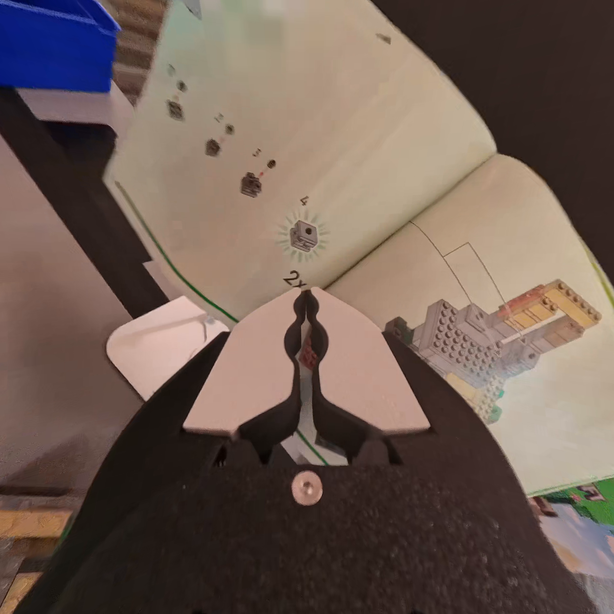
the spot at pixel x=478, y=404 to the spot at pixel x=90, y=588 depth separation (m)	0.106
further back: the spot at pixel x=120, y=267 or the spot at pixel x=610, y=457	spot at pixel x=120, y=267
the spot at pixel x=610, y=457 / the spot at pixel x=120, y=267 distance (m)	0.469
